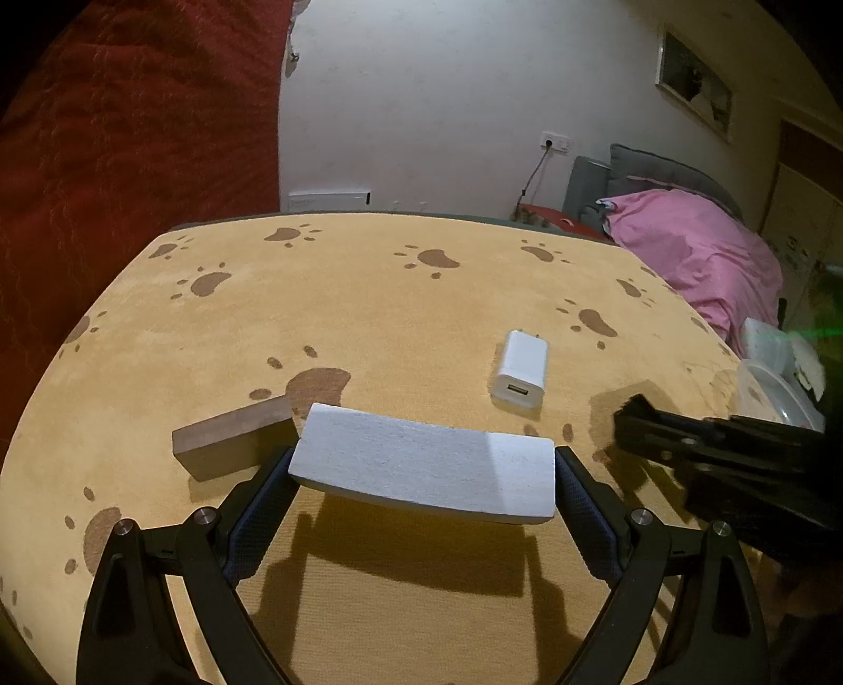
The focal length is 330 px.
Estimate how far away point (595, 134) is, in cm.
132.0
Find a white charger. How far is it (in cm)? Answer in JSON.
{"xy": [519, 379], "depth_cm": 17.5}
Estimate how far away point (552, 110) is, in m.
1.230
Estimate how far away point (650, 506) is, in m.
0.139
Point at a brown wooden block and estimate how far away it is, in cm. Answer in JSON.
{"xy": [232, 441], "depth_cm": 11.9}
